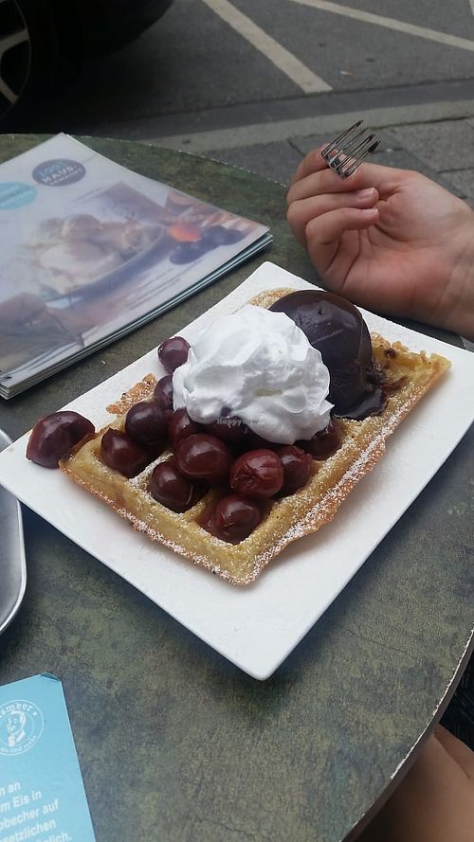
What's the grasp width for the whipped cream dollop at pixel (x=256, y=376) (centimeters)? 5.8 centimeters
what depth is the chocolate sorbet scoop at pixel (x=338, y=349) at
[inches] 18.4 inches
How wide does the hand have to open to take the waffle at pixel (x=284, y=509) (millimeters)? 97 millimeters
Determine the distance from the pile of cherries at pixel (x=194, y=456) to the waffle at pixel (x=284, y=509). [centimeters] 4.0 centimeters
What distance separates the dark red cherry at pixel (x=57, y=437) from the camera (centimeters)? 45.8 centimeters
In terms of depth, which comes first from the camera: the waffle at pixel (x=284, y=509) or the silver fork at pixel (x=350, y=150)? the waffle
